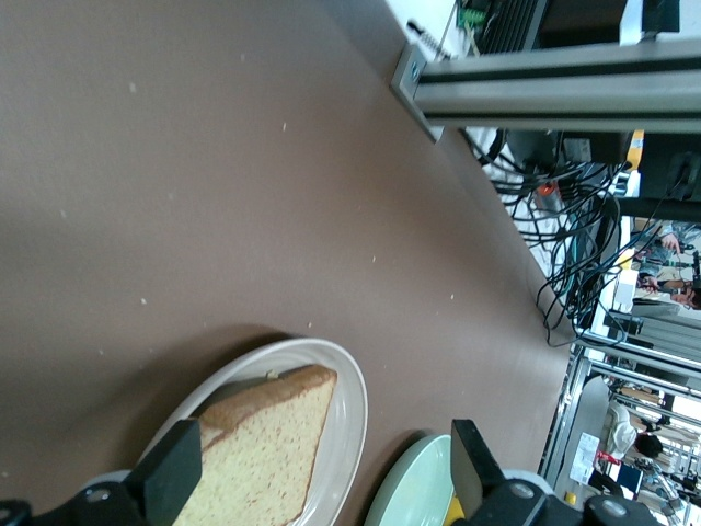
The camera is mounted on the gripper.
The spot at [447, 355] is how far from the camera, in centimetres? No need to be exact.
The depth is 52 centimetres.
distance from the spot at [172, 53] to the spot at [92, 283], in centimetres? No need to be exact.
Somewhere around 11 centimetres.
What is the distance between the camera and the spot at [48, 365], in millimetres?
Its depth is about 180 millimetres.
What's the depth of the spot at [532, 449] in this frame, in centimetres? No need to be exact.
About 114 centimetres from the camera.
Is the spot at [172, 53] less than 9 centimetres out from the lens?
no
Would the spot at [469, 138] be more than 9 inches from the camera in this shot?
yes
